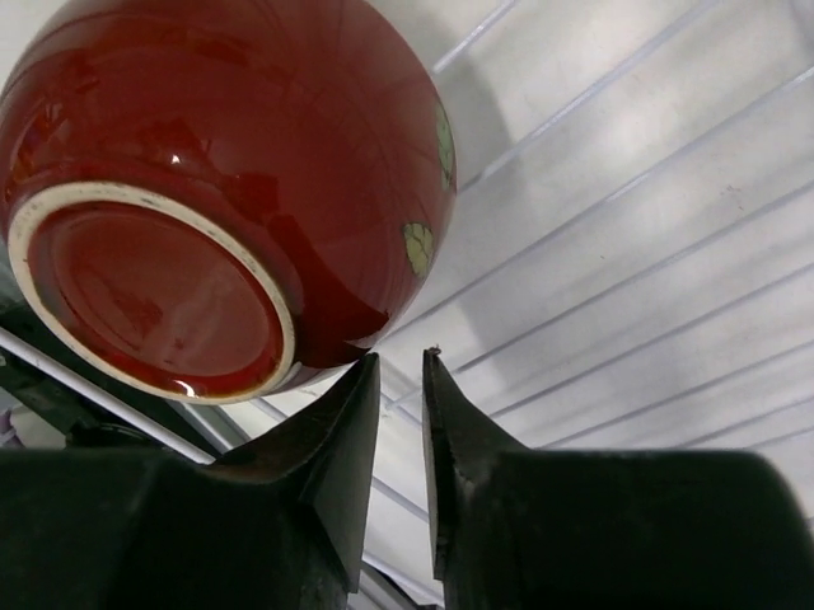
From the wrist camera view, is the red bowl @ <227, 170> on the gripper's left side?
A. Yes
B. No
A
